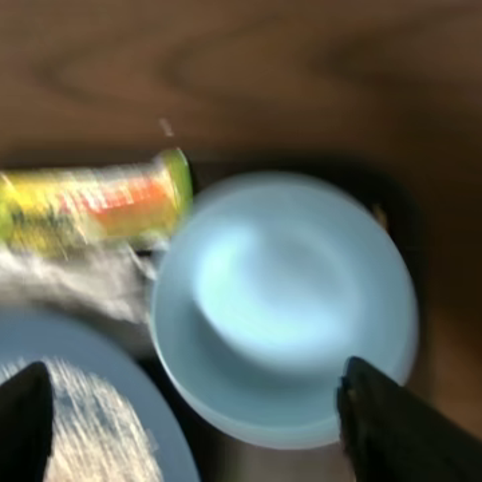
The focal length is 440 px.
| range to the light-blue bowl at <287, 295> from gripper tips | 16 centimetres. |
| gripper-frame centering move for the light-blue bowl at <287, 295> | Right: 5 centimetres and down: 6 centimetres. |
